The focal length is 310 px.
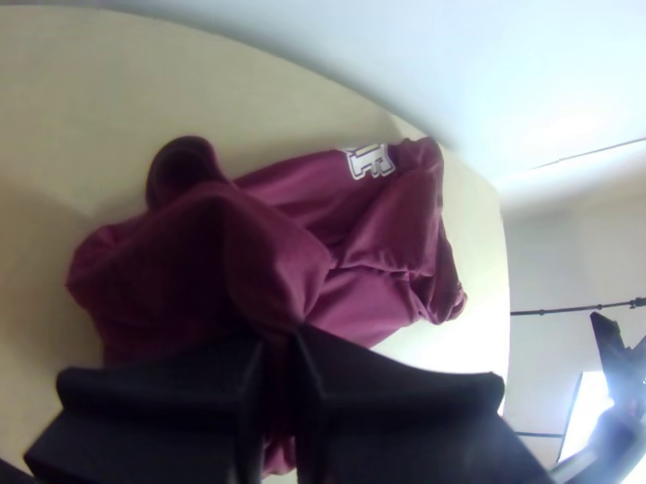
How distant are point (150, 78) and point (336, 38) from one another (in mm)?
314

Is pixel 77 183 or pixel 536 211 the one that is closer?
pixel 77 183

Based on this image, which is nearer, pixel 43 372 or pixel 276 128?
pixel 43 372

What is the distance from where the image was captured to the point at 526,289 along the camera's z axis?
157.5 centimetres

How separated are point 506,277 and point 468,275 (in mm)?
303

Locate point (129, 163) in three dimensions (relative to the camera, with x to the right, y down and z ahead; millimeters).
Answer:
(-143, -61, 195)

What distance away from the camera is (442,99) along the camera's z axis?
22.78 inches

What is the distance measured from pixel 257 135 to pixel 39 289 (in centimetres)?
22.9

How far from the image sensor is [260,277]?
0.089m

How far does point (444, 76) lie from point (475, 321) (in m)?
0.476

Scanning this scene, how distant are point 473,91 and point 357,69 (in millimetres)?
262

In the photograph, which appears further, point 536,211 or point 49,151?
point 536,211

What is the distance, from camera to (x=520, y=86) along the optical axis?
0.498 metres

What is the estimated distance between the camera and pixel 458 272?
1.700 feet

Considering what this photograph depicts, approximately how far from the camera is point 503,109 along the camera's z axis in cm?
59.7

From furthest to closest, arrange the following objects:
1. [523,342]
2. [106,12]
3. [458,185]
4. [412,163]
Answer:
1. [523,342]
2. [458,185]
3. [412,163]
4. [106,12]

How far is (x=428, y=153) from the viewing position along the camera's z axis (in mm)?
417

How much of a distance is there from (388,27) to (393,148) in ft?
0.653

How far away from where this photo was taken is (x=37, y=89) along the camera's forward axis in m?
0.142

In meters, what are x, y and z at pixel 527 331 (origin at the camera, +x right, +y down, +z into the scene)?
(1.205, 0.496, 1.459)

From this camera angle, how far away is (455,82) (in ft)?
1.689

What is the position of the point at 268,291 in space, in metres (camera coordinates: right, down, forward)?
(-0.016, 0.015, 0.089)

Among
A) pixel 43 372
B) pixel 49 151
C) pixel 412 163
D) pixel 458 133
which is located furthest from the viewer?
pixel 458 133
